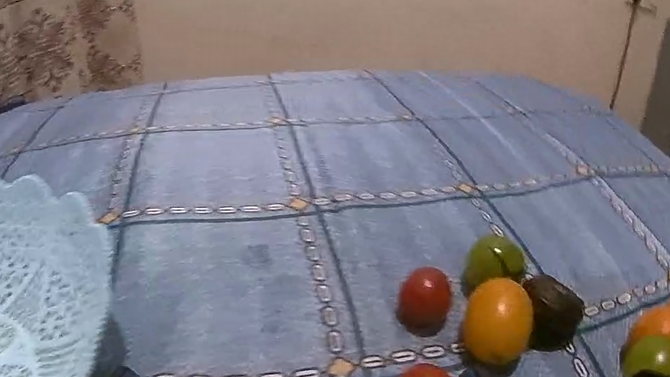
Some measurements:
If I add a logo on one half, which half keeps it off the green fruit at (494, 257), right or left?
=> left
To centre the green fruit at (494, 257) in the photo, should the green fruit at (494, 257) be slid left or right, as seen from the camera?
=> left
